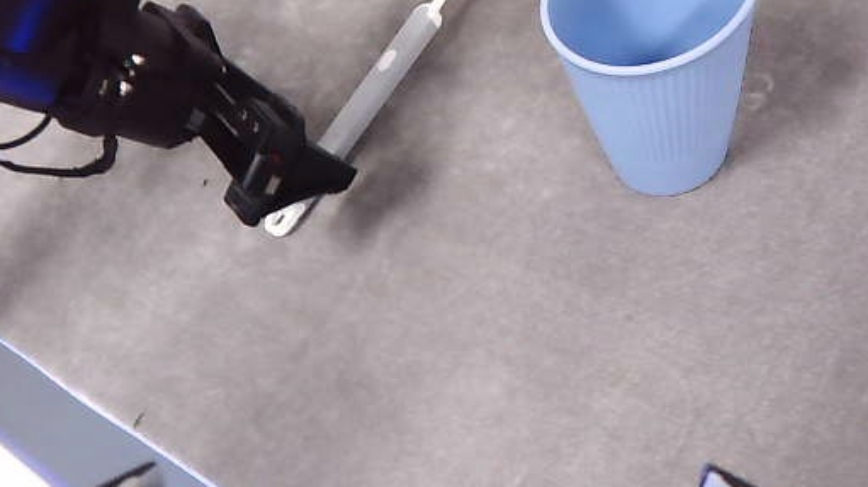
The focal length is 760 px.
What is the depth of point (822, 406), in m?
0.32
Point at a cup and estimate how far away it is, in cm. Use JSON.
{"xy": [646, 7], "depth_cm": 32.6}
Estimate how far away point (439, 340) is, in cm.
39.0
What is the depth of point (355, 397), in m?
0.39
